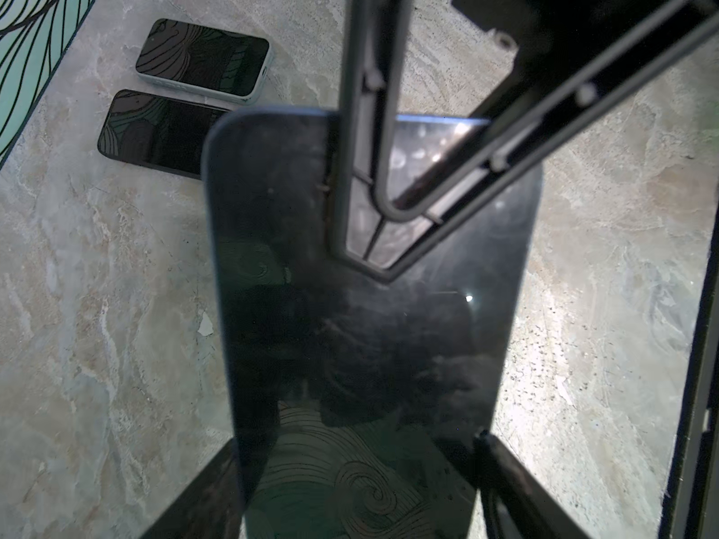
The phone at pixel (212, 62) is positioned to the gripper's left.
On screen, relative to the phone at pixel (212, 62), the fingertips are lower.
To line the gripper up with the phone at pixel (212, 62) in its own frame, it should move 6.2 in left and 5.4 in up.
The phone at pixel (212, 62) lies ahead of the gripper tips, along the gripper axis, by 13.2 in.
